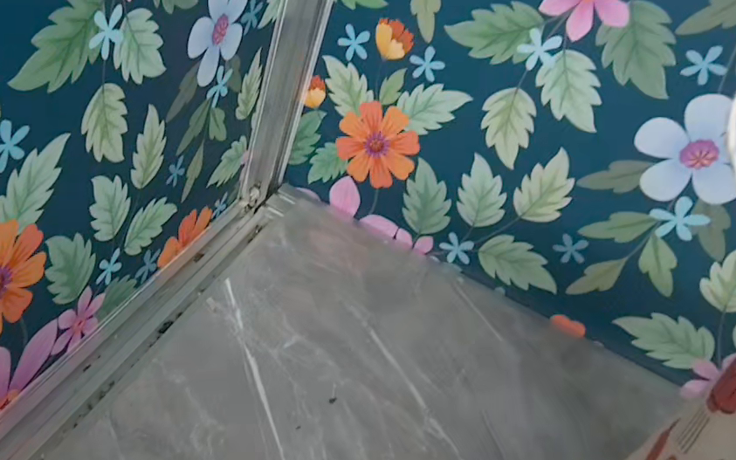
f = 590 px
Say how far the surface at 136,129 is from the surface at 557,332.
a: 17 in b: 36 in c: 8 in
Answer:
a: 17 in
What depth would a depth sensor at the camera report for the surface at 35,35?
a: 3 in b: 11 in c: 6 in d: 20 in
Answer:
b: 11 in
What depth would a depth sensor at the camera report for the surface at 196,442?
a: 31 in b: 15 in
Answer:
b: 15 in
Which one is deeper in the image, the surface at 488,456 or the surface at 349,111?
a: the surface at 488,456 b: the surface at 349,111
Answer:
b: the surface at 349,111
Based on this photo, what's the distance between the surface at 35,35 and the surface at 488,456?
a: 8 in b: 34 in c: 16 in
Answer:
c: 16 in
